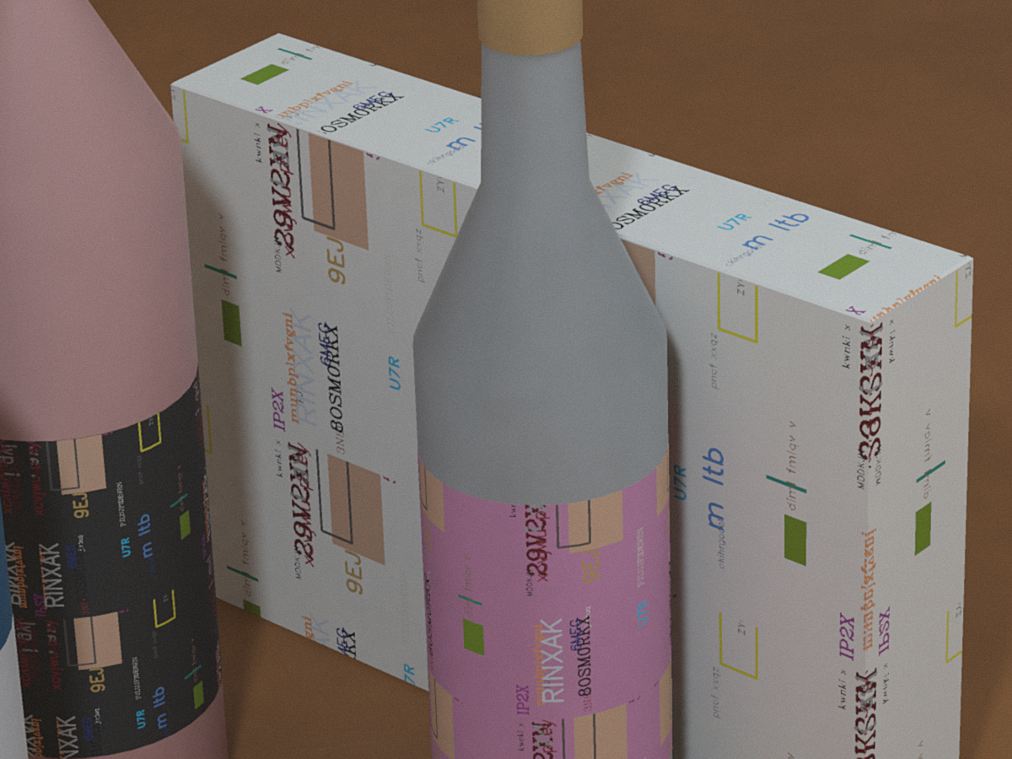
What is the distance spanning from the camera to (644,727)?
1.214 metres

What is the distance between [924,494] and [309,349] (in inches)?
9.12

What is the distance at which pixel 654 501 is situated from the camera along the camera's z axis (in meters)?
1.182

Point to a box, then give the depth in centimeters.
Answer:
[759, 405], 119.2 centimeters

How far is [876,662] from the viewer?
120.9 centimetres

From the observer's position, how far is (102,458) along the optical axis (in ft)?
3.940

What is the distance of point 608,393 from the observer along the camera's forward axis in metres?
1.150

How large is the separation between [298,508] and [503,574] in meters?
0.196

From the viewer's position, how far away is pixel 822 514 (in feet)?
3.910

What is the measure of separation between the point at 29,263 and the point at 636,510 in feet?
0.638

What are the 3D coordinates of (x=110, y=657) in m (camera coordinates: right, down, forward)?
(-0.124, 0.087, 1.234)

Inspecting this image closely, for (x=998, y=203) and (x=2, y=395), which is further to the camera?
(x=998, y=203)

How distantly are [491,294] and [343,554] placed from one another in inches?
9.00

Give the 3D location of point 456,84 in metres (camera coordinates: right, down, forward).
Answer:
(-0.023, -0.135, 1.800)

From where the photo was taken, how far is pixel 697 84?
1.792 meters

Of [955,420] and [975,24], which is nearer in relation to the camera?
[955,420]

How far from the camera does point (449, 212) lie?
1250mm

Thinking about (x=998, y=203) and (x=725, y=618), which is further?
(x=998, y=203)
